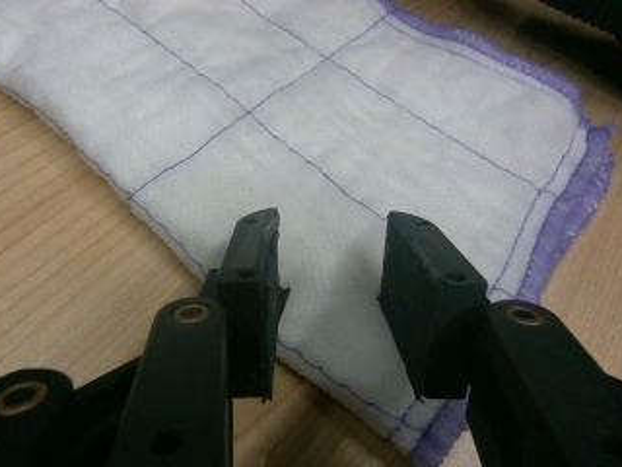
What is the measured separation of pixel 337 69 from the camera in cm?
15.8

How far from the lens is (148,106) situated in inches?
5.21

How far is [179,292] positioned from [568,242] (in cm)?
11.8

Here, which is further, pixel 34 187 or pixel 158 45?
pixel 158 45

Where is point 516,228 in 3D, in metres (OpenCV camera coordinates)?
(0.063, -0.001, 0.132)

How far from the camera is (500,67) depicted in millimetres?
168

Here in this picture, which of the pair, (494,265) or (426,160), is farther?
(426,160)

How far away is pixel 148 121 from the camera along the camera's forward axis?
0.129m

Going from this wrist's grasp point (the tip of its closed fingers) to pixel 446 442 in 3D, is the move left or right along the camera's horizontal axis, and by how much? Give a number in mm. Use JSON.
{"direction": "right", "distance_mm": 25}

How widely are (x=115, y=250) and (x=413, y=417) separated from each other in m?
0.086

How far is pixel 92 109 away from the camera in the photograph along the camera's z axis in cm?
12.7

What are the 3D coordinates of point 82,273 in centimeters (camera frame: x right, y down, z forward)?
(-5.9, 1.0, 10.6)

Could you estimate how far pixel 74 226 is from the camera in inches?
4.43

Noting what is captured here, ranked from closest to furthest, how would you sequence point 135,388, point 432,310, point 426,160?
point 135,388 < point 432,310 < point 426,160

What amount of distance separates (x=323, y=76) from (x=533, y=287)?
0.099m

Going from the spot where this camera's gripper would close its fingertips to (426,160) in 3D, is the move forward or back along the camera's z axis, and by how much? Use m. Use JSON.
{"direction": "forward", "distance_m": 0.028}

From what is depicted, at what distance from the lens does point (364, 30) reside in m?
0.170

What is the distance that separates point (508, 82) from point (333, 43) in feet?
0.225

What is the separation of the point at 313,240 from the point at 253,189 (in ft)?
0.078

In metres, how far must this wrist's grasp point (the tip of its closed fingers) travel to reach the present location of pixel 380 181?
0.036

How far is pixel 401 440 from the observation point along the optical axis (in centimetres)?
9.6

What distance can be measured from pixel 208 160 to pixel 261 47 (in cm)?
5.8

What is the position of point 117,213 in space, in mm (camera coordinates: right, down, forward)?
(-55, -6, 117)

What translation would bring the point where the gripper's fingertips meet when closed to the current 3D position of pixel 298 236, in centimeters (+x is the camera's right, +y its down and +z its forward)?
(-0.9, -0.7, 0.7)

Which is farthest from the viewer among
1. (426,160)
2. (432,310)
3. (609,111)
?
(609,111)

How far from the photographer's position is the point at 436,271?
7.3cm

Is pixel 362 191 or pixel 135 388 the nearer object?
pixel 135 388
